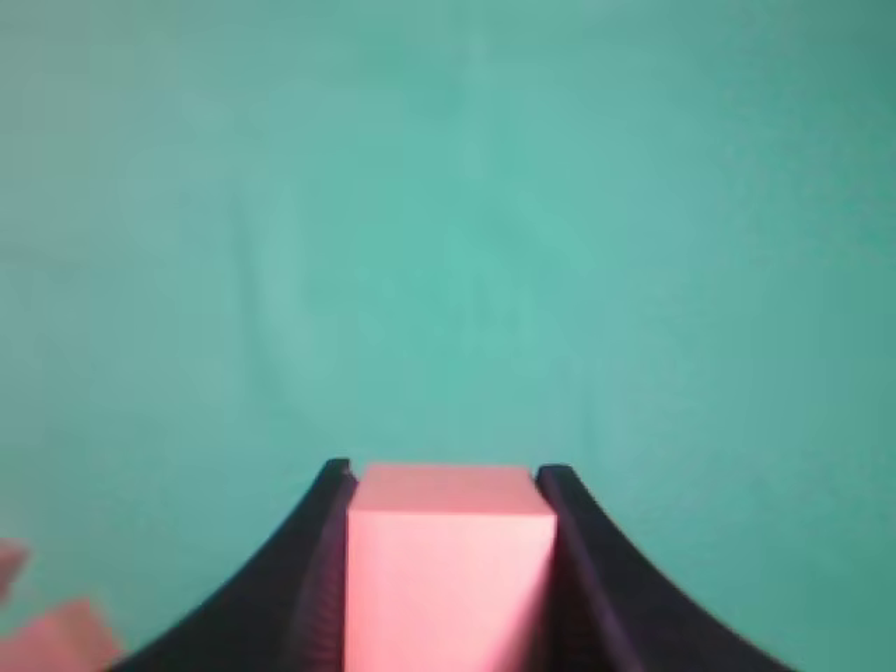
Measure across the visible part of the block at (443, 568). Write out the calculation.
True span ≈ 2.6 cm
Edge pixels: (347, 567), (548, 571)
Span in pixels = √((548 − 347)² + (571 − 567)²) = 201 px
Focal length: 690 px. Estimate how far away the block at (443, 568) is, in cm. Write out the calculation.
Distance from the camera = focal length × true span ÷ span in pixels = 690 × 2.6 ÷ 201 = 8.9 cm
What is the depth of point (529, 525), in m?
0.10
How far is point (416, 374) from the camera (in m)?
0.30
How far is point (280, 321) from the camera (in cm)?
31.0
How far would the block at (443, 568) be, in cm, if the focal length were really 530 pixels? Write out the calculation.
Distance from the camera = focal length × true span ÷ span in pixels = 530 × 2.6 ÷ 201 = 6.9 cm
